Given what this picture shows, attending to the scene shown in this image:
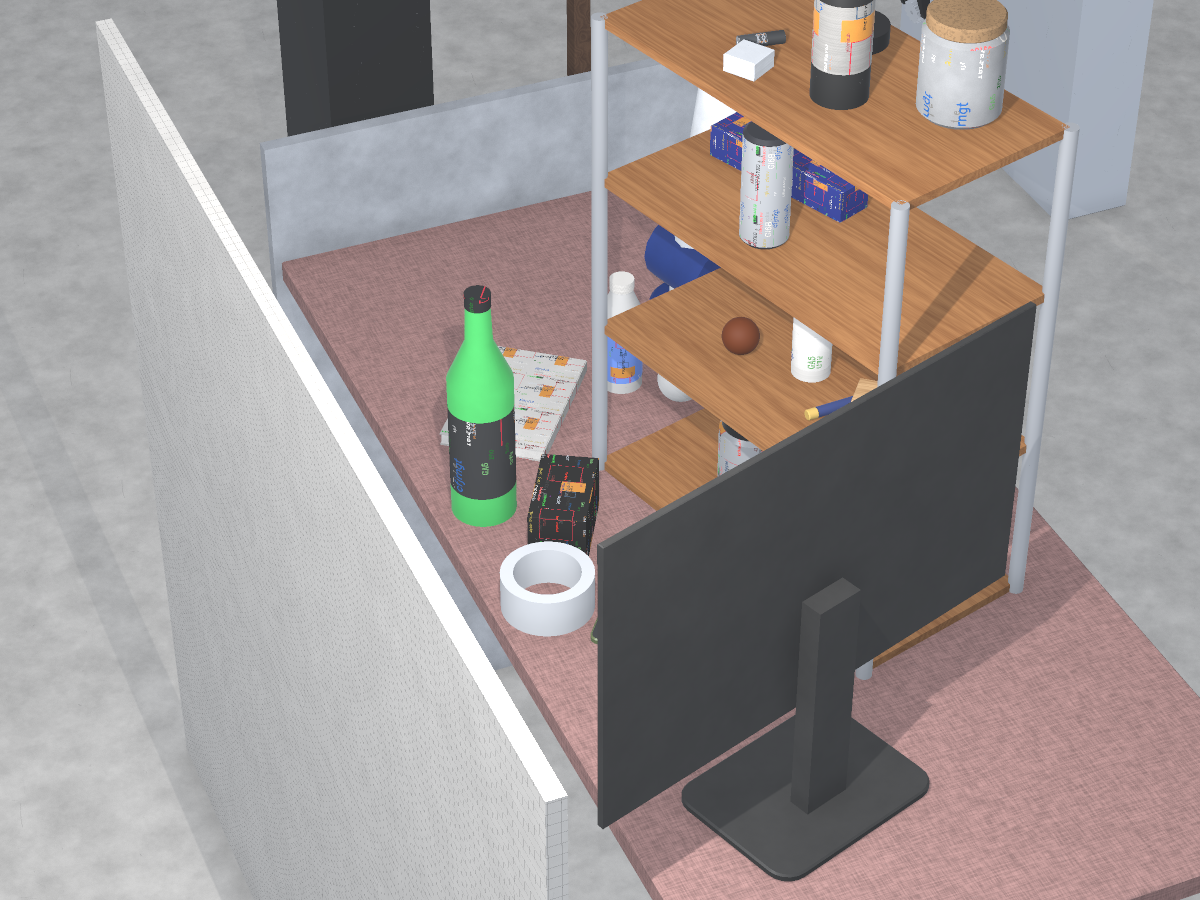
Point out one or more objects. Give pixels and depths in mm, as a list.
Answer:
- can (765,188): 2896 mm
- ball (740,335): 3104 mm

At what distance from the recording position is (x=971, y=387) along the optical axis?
2.718m

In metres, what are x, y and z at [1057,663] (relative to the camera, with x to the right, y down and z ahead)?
(0.497, 0.232, 3.037)

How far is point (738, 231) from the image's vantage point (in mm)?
2975

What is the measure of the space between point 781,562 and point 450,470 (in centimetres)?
67.0

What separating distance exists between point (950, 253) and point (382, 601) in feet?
2.360

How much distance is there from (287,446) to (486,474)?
0.314 metres

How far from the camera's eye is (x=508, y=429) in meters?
3.155

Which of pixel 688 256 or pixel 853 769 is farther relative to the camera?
pixel 688 256

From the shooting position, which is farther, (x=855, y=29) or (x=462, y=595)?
(x=462, y=595)

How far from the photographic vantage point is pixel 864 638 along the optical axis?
2806 mm

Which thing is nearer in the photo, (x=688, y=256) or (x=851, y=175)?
(x=851, y=175)

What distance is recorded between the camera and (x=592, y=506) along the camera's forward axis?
125.06 inches

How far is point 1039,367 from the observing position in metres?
2.937

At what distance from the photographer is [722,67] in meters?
2.857

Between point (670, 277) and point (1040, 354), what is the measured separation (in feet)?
2.177

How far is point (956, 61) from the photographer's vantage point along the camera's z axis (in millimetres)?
2709

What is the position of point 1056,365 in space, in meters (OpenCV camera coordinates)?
(0.793, -0.147, 4.856)
